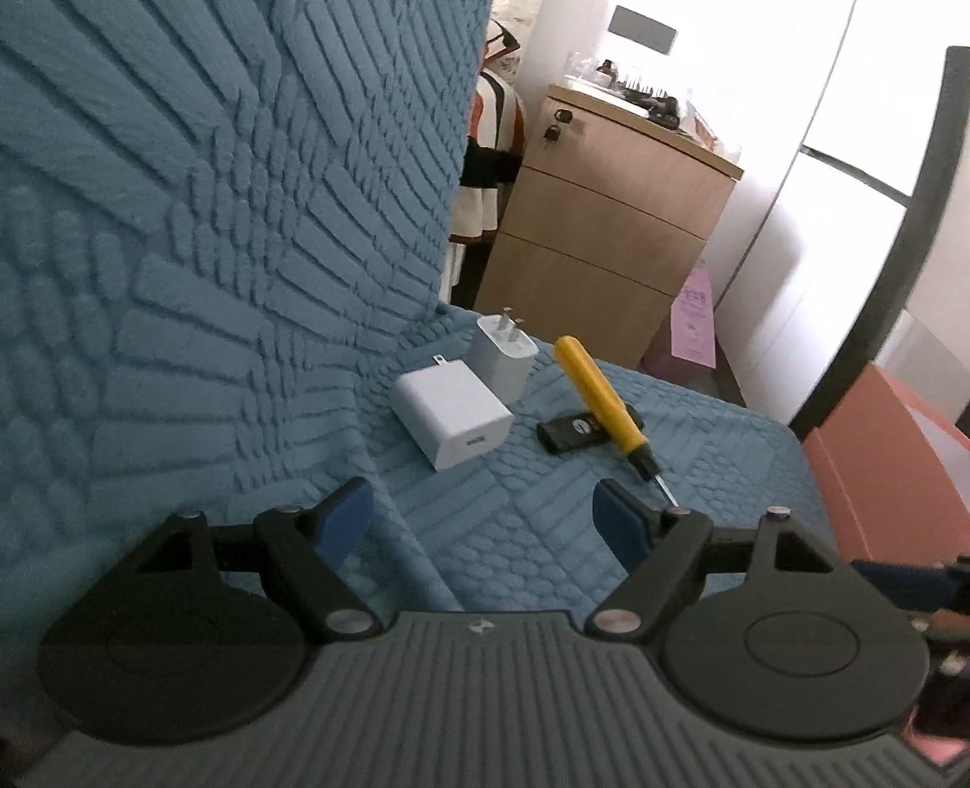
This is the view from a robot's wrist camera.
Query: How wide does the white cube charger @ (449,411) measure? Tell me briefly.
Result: The white cube charger @ (449,411): about 5.2 centimetres.
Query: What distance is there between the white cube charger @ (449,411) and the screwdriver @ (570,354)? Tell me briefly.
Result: Roughly 10.4 centimetres.
